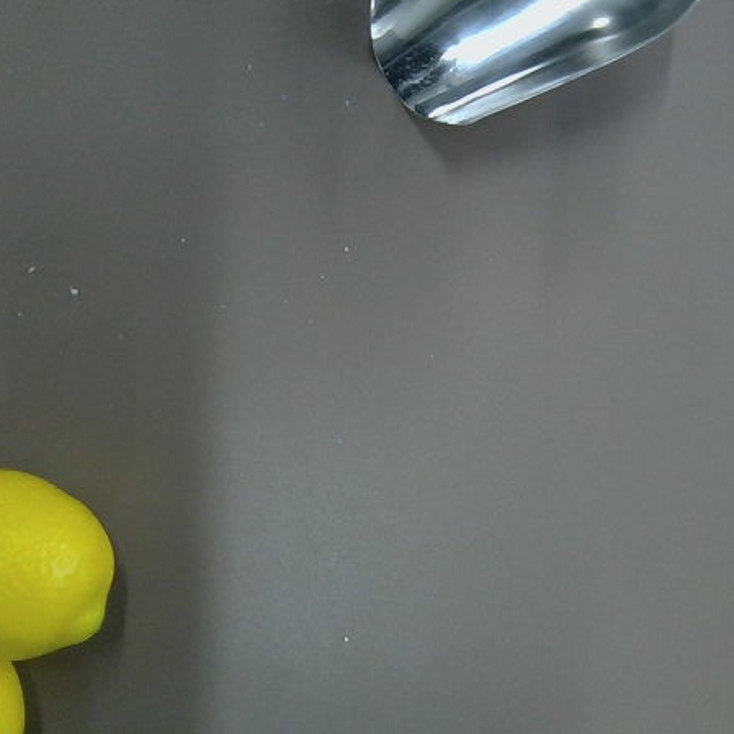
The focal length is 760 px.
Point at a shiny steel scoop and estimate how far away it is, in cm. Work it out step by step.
Position in the image: (537, 23)
Endpoints: (370, 36), (659, 36)
Apparent span = 659 - 370 = 289 px
Real span ~ 11.9 cm
Distance from the camera = focal length * real span / apparent span = 760 * 11.9 / 289 = 31.3 cm
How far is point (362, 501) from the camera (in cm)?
35.0
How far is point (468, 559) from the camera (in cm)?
35.7
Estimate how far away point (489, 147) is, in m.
0.34
